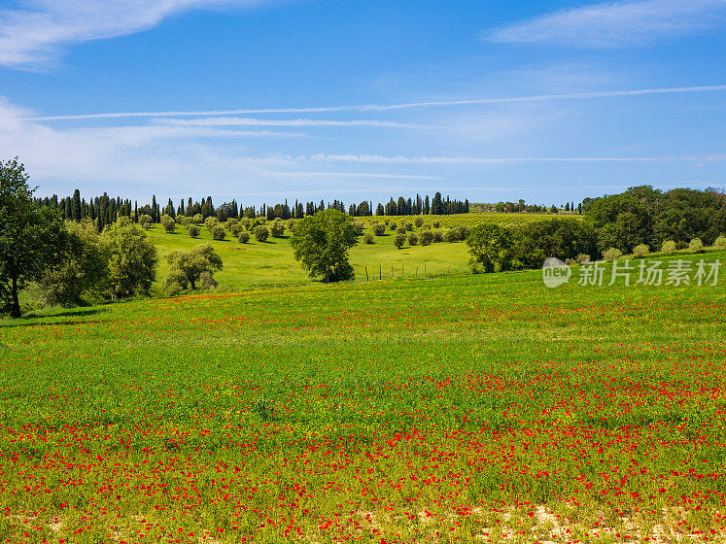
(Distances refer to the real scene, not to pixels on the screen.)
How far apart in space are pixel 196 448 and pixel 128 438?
224 cm

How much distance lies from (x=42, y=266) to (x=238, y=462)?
43.9 meters

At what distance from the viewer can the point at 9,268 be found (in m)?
45.5

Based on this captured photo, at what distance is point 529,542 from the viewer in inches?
331

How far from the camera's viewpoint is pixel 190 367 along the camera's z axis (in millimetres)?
21627

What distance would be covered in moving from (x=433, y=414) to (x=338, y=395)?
3466 millimetres

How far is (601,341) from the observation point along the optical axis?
27160 mm

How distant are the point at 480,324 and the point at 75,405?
86.4 ft

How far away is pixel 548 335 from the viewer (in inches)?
1199

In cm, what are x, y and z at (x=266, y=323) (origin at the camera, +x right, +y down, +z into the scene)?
(-767, 417, 3994)

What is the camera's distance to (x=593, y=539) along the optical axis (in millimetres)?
8417

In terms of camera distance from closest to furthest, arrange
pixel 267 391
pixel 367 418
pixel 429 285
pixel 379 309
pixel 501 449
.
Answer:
1. pixel 501 449
2. pixel 367 418
3. pixel 267 391
4. pixel 379 309
5. pixel 429 285

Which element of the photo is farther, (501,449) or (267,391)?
(267,391)

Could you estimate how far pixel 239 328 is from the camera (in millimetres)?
38248

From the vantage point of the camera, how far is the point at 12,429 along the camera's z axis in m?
14.5

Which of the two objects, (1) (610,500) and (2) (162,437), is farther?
(2) (162,437)

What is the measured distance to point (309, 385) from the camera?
58.5 feet

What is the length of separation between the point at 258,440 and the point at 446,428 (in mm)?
5060

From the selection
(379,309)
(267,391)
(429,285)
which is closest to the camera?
(267,391)

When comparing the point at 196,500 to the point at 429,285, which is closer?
the point at 196,500

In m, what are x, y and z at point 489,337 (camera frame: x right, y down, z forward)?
(7.68, 4.00, 30.20)

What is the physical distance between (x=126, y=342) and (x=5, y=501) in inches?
911

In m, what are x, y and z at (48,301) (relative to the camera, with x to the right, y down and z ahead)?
(-39.60, 3.76, 63.30)
